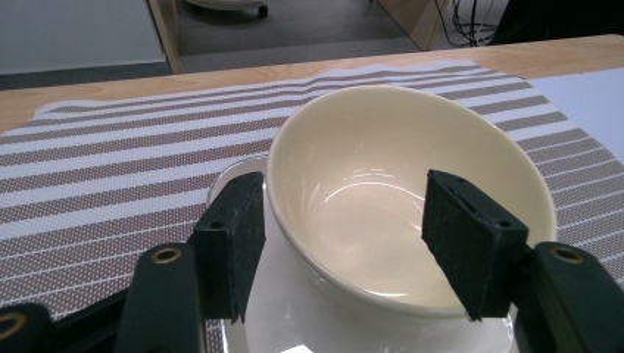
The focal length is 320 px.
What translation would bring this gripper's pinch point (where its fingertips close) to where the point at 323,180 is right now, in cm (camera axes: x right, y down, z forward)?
(-0.4, -0.5, 7.5)

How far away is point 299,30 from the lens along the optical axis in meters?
1.56

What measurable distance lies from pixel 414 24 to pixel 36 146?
1.68m

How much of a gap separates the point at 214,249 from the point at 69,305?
14.1cm

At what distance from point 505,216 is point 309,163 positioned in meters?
0.11

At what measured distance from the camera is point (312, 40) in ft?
4.93

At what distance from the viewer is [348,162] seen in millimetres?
190

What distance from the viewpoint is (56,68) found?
1.11 metres

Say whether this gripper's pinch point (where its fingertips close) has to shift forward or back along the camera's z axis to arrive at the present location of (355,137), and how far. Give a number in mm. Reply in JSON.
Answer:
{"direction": "forward", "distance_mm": 68}

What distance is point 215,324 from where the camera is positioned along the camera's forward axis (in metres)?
0.16

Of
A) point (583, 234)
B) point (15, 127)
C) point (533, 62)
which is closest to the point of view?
point (583, 234)

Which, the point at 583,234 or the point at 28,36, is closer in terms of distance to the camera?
the point at 583,234

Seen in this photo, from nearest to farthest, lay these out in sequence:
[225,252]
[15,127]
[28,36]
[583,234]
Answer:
[225,252] → [583,234] → [15,127] → [28,36]

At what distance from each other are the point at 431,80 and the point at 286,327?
0.869 ft

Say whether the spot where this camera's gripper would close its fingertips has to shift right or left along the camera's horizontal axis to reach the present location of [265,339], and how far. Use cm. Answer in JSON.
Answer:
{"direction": "left", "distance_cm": 3.2}

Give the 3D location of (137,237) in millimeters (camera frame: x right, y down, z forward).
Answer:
(-101, 35, 183)

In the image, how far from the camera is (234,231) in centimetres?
7.1

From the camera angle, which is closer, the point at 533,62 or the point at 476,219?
the point at 476,219

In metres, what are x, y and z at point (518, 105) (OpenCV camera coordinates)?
(0.187, -0.065, 0.288)

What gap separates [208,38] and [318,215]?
149.4 cm

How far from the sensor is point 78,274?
0.17 meters

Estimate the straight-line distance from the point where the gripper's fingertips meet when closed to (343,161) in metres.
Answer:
0.08

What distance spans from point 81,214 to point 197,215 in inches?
2.71

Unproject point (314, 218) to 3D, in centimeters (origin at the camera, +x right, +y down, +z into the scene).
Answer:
(0.1, 2.6, 19.8)

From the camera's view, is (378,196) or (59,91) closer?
(378,196)

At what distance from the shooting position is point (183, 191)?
20.5 centimetres

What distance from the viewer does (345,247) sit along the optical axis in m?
0.19
